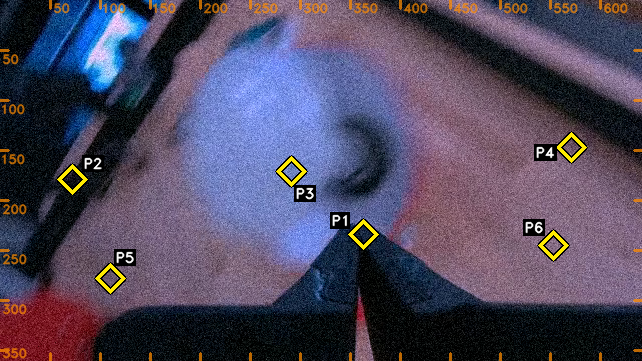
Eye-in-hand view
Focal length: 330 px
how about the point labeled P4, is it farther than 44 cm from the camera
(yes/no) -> no
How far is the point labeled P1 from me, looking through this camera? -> 9.6 cm
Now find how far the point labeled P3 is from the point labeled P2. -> 46.1 cm
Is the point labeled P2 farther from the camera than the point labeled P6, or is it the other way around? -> the point labeled P2
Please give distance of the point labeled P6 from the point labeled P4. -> 6.7 cm
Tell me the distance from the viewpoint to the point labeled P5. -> 50.5 cm
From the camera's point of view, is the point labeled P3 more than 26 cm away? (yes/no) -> yes
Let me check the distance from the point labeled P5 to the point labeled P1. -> 55.5 cm
